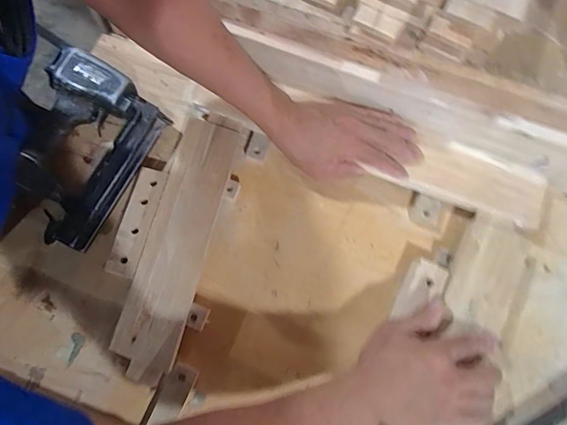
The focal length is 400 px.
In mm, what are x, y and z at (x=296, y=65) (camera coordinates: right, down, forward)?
(16, -187, 512)

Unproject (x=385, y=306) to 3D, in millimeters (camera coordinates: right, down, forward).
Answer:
(128, 120, 519)

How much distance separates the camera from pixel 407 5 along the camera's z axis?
404mm

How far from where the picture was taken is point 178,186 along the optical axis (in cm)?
50.6

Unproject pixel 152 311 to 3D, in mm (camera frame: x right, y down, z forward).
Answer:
(-152, 114, 457)

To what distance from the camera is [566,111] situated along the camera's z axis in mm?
456

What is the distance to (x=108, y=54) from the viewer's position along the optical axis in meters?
0.593

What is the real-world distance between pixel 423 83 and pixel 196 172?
0.297 m

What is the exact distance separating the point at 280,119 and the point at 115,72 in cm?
23.7

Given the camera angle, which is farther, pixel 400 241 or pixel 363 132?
pixel 400 241

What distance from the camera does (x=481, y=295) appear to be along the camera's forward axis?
0.493 meters

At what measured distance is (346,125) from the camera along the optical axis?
48.1 cm

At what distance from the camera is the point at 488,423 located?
0.463 metres

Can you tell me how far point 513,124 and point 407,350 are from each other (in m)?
0.289

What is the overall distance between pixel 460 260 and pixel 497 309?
6.8 cm

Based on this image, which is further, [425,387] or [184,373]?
[184,373]

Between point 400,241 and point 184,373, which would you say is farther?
point 400,241

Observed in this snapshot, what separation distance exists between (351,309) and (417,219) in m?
0.151

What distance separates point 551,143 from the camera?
482 mm

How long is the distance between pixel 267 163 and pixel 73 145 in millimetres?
272

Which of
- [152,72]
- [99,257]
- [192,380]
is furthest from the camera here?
[152,72]

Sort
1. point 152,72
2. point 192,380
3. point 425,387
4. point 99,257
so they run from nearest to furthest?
point 425,387
point 192,380
point 99,257
point 152,72

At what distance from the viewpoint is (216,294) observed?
503 millimetres
